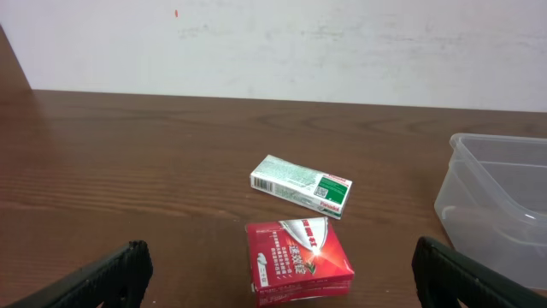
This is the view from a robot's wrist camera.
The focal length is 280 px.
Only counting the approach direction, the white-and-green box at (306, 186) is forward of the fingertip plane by 21 cm.
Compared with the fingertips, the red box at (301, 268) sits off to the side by 2 cm right.
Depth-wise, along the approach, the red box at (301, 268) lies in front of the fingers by 10 cm.
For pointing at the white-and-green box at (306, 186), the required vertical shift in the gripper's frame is down.
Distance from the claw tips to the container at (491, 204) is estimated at 24 cm.
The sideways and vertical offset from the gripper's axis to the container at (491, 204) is 19 cm right and 7 cm down.
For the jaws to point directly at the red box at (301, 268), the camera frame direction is down.
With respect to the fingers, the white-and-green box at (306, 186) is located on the right.
